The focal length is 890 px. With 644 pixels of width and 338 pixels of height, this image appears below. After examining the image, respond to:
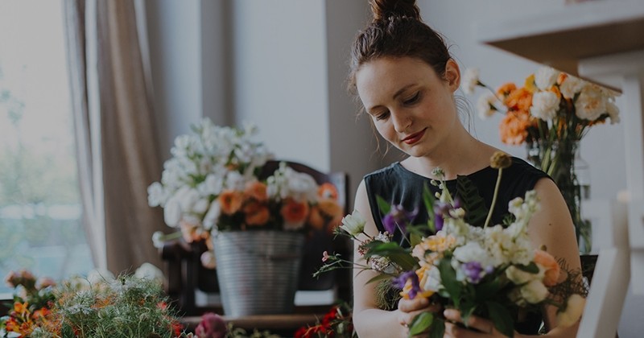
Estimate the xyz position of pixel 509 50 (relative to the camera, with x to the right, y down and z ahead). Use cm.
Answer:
(20, -13, 95)

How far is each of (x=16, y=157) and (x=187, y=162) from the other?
3.35ft

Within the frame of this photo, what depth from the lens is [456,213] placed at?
1.05 metres

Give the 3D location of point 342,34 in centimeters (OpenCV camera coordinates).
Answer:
(9, -60, 395)

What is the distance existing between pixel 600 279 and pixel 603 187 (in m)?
2.09

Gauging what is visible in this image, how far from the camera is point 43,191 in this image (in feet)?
12.4

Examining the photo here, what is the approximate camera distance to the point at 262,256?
284 cm

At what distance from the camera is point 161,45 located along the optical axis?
13.8 ft

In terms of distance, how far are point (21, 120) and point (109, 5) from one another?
0.68 m

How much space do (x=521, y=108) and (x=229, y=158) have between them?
3.65 feet

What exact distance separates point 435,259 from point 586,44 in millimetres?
298

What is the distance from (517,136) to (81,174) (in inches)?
86.5

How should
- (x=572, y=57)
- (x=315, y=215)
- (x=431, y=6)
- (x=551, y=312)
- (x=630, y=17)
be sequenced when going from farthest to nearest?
(x=431, y=6) → (x=315, y=215) → (x=551, y=312) → (x=572, y=57) → (x=630, y=17)

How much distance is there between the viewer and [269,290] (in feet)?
9.37

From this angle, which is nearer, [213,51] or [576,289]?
[576,289]

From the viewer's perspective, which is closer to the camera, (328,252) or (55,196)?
(328,252)

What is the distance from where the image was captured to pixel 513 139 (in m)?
2.33

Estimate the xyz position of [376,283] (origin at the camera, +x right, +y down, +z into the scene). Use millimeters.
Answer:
(93, 196, 1520)

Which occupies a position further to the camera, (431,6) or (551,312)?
(431,6)

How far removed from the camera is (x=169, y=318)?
1.53 metres

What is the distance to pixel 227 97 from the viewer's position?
4.28m

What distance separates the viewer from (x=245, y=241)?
2.85 metres

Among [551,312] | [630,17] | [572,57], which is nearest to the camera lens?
[630,17]
